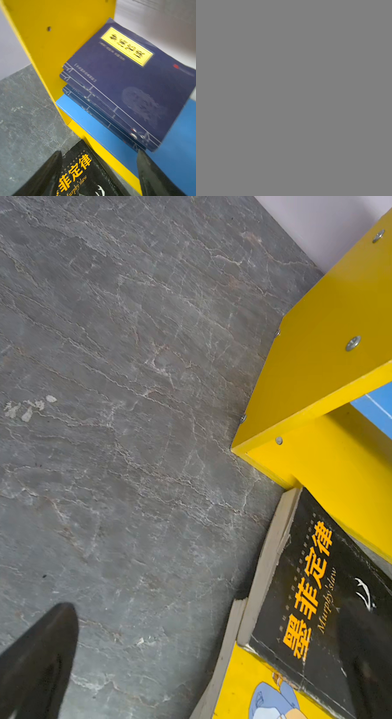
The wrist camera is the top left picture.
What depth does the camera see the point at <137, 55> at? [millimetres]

roughly 188 mm

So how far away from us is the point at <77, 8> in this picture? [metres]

roughly 0.156 m

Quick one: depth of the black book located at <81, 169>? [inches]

roughly 10.9 in

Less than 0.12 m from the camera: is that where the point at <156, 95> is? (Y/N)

N

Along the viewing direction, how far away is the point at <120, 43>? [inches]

roughly 7.8 in

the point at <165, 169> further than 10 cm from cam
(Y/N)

Y

